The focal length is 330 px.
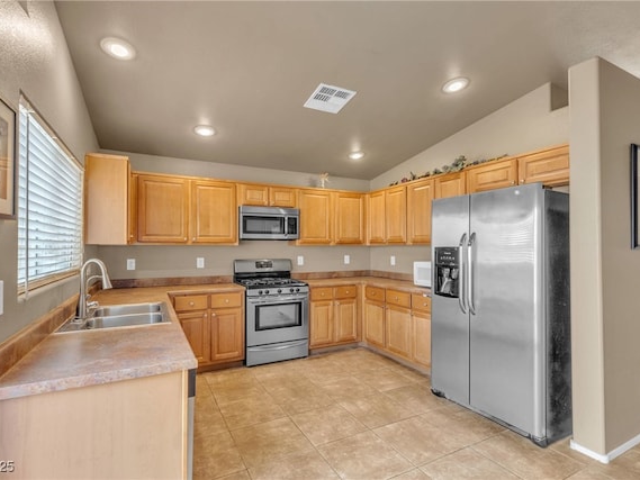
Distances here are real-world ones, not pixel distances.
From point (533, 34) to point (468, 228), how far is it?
1.47 metres

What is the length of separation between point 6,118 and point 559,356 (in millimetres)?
3365

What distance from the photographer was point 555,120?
3048mm

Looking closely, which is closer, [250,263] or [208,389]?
[208,389]

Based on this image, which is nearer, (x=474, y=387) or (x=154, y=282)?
(x=474, y=387)

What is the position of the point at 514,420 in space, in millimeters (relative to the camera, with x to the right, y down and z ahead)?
(1406, 1314, 2471)

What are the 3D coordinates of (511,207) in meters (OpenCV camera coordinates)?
(1.41, -0.24, 2.52)

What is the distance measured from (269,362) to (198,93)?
2904mm

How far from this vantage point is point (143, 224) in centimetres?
354

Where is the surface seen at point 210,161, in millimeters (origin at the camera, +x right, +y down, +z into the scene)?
(-1374, -985, 4156)

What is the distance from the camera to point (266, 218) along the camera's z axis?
417 centimetres

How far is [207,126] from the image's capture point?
336 centimetres

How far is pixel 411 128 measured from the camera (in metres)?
3.78

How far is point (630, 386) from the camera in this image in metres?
2.36

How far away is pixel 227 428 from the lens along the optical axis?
2501 millimetres

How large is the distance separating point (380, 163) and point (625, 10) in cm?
274

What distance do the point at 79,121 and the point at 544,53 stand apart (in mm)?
3642

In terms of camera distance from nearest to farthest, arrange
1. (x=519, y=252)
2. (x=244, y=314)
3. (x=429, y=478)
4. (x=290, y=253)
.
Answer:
(x=429, y=478), (x=519, y=252), (x=244, y=314), (x=290, y=253)

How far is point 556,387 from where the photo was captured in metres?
2.42

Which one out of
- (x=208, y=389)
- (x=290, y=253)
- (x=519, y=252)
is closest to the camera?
(x=519, y=252)

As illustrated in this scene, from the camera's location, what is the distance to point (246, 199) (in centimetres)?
410

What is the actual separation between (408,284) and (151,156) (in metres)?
3.45
